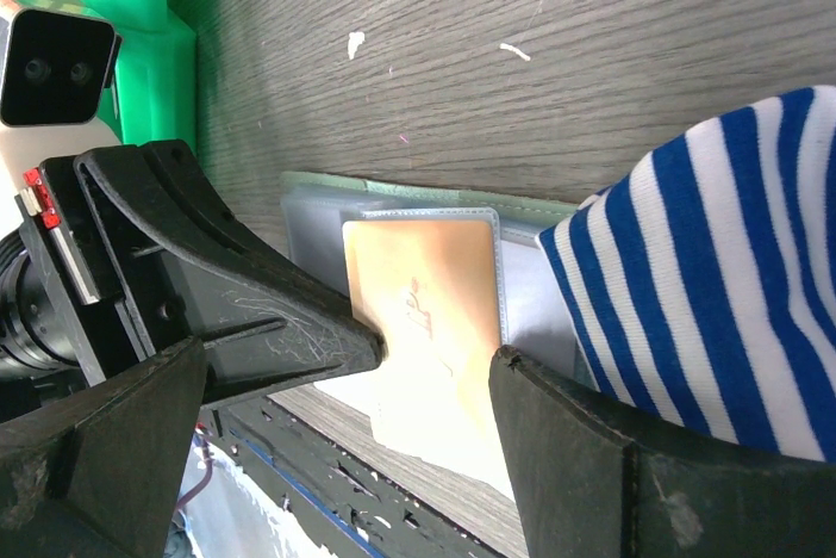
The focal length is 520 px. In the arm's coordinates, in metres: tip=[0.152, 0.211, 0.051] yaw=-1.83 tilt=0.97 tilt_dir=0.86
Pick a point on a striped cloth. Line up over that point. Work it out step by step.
Striped cloth: at (707, 256)
Where the gripper would land: (423, 320)
Offset right in the image ≈ 0.075 m
Offset up in the image ≈ 0.056 m
Image right, in the arm's axes = (cos(yaw), sin(yaw)) = (cos(-1.83), sin(-1.83)) = (-0.256, -0.967)
Image up, in the arm's axes = (-sin(yaw), cos(yaw)) = (0.967, -0.256)
Move = offset right × image right + offset up × image up = 0.075 × (-0.256, -0.967) + 0.056 × (0.967, -0.256) = (0.035, -0.087) m
New position = tip + move = (0.152, 0.211) + (0.035, -0.087) = (0.187, 0.124) m
Distance to move = √(0.035² + (-0.087)²) = 0.094 m
Already lined up (within 0.02 m)? 0.094 ≥ 0.02, so no
